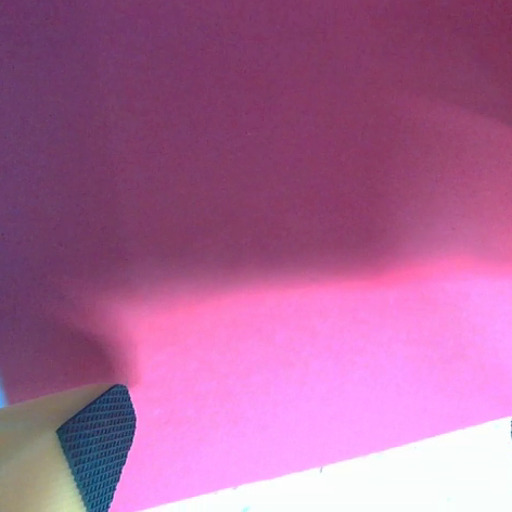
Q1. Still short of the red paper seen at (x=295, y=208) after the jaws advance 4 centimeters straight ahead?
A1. No

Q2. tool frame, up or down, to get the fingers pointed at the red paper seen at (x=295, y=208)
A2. Up

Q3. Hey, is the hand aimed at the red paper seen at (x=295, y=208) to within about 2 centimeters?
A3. No

